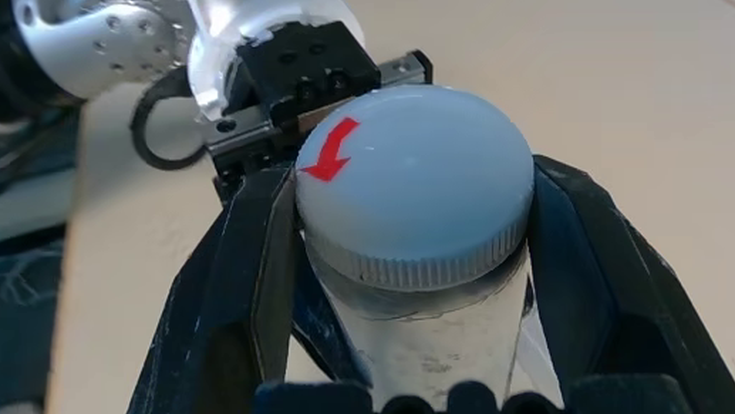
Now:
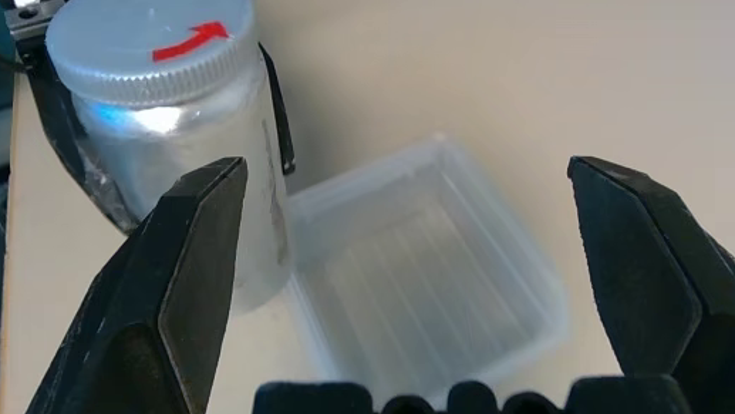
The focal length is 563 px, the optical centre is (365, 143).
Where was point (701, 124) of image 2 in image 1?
out of view
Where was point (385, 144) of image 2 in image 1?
hidden
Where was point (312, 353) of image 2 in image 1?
out of view
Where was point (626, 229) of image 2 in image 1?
on the gripper
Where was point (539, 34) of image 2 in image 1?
[616, 160]
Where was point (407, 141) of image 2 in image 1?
hidden
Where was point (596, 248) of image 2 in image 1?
on the gripper
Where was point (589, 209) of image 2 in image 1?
on the gripper
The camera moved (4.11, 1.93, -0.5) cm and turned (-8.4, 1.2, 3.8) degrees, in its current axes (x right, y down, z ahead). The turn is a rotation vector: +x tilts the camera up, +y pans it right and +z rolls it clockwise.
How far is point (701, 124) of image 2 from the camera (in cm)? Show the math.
Same point in image 1: out of view, so can't triangulate
Depth by eye: about 31.4 cm
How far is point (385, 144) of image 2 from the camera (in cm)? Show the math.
Same point in image 1: hidden, so can't triangulate
Depth by eye: about 32.4 cm
